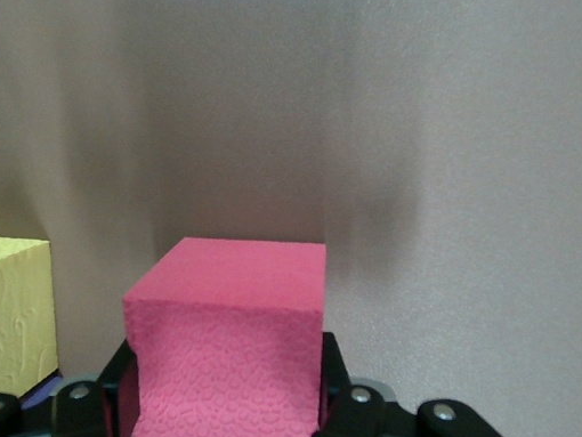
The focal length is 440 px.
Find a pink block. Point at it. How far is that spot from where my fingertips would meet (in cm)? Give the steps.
Where the fingertips would meet: at (232, 367), depth ≈ 16.4 cm
Pink block: at (225, 315), depth ≈ 12.6 cm
Ahead = object depth − fingertip depth = 12.6 − 16.4 = -3.8 cm
Right of the fingertips ≈ 0.0 cm
Down from the fingertips ≈ -2.9 cm
Total distance = √(ahead² + right² + down²) = √((-3.8)² + 0.0² + (-2.9)²) = 4.8 cm
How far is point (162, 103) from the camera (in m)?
0.183
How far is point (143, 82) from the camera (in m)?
0.184
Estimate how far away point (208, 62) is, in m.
0.178
